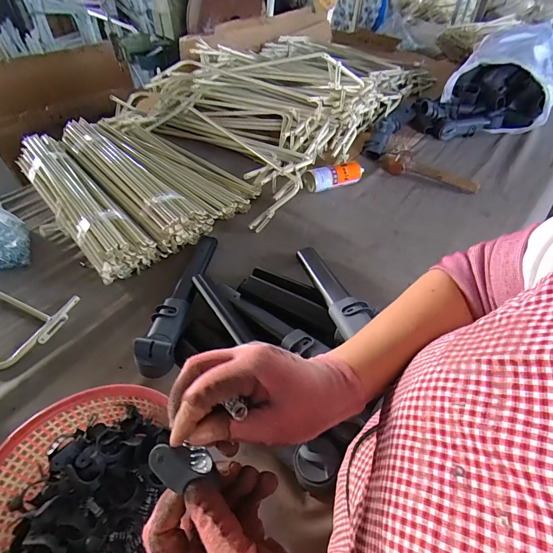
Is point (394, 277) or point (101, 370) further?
point (394, 277)

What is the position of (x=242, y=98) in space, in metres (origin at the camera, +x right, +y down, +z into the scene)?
(-0.130, -0.681, 1.338)

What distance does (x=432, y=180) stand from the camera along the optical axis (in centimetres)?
110.9

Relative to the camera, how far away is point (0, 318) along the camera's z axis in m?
0.766

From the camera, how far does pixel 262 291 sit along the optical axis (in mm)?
739

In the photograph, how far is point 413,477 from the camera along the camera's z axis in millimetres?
203

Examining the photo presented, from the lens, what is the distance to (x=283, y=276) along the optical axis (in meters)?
0.785

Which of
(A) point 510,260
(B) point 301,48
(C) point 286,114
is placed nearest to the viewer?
(A) point 510,260

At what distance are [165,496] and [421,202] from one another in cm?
99.2

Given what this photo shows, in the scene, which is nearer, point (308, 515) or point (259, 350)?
point (259, 350)

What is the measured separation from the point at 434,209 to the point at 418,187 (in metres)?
0.112

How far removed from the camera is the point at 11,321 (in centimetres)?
76.1

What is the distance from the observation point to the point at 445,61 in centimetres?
212.3

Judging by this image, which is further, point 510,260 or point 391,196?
point 391,196

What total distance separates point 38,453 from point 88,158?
2.773ft

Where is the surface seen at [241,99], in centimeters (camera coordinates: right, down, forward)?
(-13.1, -67.1, 133.2)

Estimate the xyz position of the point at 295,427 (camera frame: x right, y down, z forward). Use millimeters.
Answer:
(14, 108, 252)

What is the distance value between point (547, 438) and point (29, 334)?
2.843 feet

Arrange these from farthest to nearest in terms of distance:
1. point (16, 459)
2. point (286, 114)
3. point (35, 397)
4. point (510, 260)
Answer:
point (286, 114), point (35, 397), point (16, 459), point (510, 260)

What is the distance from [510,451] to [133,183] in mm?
991

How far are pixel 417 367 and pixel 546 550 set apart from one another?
5.08 inches

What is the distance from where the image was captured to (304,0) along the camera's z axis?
1.976 metres

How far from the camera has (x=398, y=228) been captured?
95.7 centimetres
